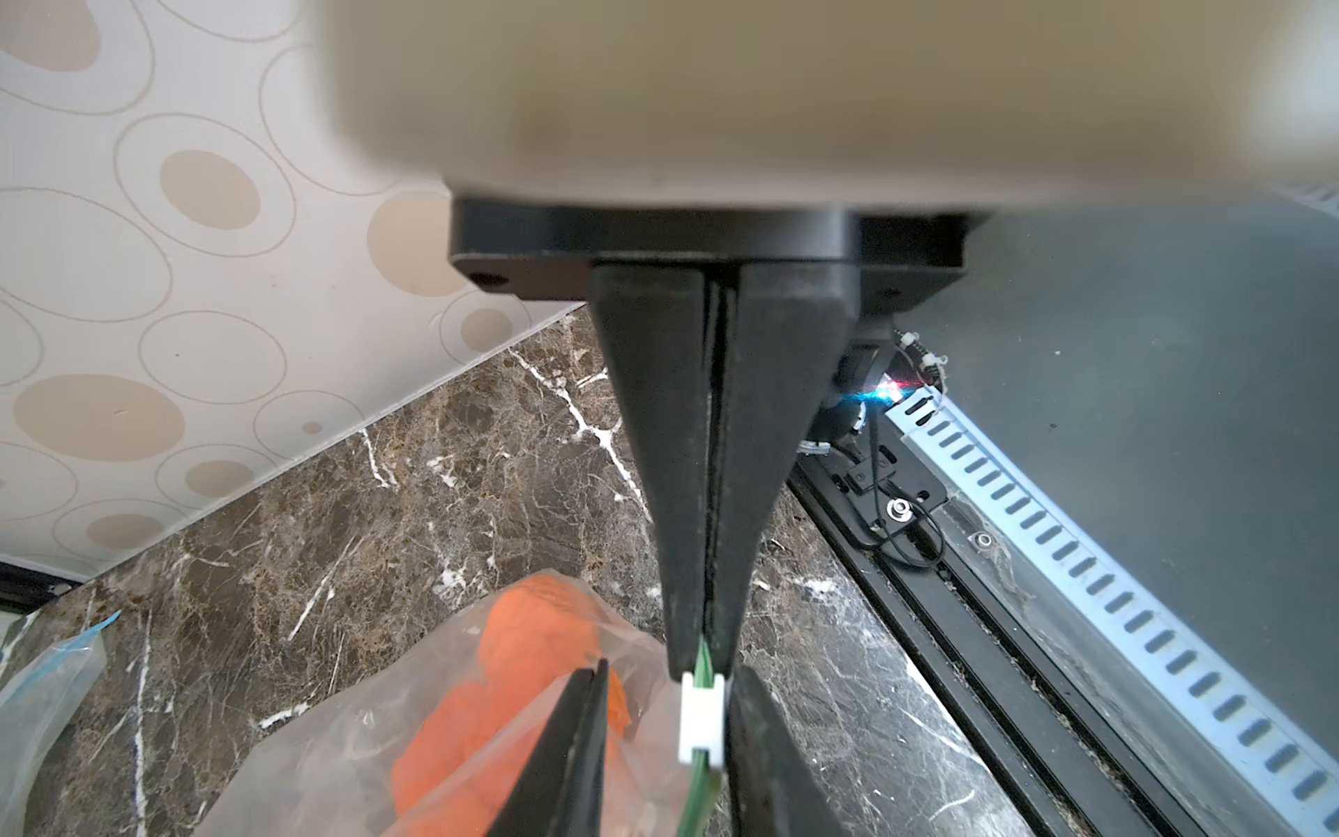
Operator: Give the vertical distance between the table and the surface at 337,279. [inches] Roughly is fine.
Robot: 4
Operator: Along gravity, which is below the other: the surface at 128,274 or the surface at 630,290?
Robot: surface at 128,274
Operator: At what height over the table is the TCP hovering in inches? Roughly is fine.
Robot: 9
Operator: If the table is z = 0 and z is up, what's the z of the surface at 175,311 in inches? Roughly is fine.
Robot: 6
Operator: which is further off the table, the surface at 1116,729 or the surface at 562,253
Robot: surface at 562,253
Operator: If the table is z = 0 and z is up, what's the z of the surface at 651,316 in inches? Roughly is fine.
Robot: 11
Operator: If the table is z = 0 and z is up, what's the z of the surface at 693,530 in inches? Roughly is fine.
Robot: 10
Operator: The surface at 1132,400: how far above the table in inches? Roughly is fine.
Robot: 0
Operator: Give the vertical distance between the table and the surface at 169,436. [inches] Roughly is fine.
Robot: 2
